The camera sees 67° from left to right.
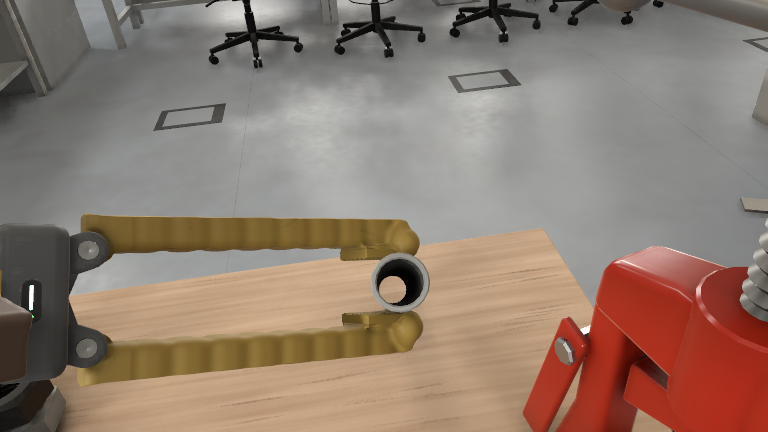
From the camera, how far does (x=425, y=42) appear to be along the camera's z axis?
380.9 centimetres

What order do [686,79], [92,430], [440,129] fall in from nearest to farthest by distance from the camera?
[92,430], [440,129], [686,79]

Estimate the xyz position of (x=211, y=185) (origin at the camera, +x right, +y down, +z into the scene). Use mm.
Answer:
(-737, -130, 2474)

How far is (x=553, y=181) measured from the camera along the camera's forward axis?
230.6 cm

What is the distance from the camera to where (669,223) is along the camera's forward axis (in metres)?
2.028

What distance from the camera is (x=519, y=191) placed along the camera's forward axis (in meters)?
2.264

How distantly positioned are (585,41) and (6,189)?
10.683 feet

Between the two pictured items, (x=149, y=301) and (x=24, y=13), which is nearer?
(x=149, y=301)

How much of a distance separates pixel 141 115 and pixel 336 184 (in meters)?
1.408

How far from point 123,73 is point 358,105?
1721 millimetres

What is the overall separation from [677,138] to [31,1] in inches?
142.88

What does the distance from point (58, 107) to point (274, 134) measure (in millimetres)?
1442

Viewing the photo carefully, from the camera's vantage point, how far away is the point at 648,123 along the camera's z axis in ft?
8.702

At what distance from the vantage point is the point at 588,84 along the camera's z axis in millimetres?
3062

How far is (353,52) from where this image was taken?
3.748 meters

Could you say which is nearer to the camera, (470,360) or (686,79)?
(470,360)

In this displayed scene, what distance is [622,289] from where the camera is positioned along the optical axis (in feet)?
0.975

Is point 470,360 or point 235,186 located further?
point 235,186

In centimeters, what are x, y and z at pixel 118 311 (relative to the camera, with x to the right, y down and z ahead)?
(-28.3, 10.2, 61.7)

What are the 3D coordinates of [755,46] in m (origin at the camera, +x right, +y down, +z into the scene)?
(2.136, -0.975, 3.330)

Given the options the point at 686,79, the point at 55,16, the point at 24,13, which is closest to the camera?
the point at 686,79

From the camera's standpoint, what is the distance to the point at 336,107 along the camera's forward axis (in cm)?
305.1

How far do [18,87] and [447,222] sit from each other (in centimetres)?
293.7
